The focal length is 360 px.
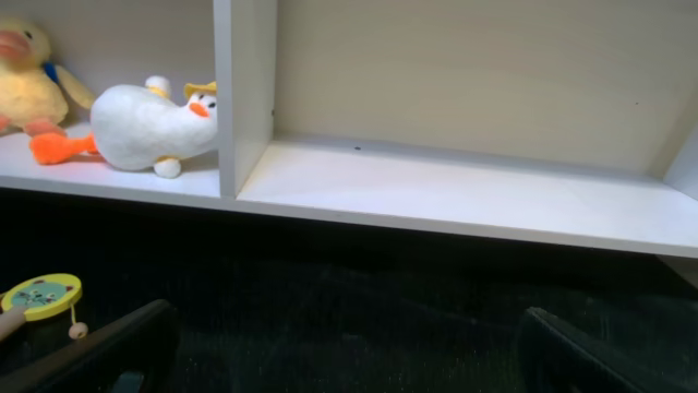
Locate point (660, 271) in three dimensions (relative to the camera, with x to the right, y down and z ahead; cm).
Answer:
(36.9, 8.4, 41.7)

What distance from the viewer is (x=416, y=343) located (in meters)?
0.295

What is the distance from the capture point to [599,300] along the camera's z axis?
36.3 cm

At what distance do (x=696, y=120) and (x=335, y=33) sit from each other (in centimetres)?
49.7

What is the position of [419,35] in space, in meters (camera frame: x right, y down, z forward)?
(0.086, -0.195, 0.422)

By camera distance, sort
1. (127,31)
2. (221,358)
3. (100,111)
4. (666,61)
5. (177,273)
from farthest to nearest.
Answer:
(666,61) > (127,31) > (177,273) > (100,111) > (221,358)

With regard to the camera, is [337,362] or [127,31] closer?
[337,362]

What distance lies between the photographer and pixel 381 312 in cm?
32.2

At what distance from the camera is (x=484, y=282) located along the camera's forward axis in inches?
14.64

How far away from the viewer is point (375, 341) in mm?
293

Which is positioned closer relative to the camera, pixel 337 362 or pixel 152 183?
pixel 337 362

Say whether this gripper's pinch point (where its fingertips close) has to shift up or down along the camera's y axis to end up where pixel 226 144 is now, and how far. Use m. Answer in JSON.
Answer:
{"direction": "up", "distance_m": 0.074}

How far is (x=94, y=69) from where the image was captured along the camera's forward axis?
419mm

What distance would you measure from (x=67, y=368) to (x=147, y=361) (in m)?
0.021

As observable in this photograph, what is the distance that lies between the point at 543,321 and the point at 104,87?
51.0cm

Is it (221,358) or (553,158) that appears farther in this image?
(553,158)

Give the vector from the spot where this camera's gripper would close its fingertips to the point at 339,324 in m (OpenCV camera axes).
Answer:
(-0.007, 0.076, 0.205)

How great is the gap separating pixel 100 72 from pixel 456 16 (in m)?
0.425

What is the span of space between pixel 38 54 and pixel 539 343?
1.612 feet

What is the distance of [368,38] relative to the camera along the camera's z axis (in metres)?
0.423

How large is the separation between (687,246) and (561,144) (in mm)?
204

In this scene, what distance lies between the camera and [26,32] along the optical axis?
0.353 metres

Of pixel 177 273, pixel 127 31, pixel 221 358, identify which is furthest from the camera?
pixel 127 31

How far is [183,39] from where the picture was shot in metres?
0.408

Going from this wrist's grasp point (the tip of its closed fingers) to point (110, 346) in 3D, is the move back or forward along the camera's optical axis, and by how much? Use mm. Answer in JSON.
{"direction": "back", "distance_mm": 28}

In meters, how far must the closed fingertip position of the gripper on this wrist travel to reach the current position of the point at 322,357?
0.199

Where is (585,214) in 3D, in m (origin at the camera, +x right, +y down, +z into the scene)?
(0.247, 0.015, 0.368)
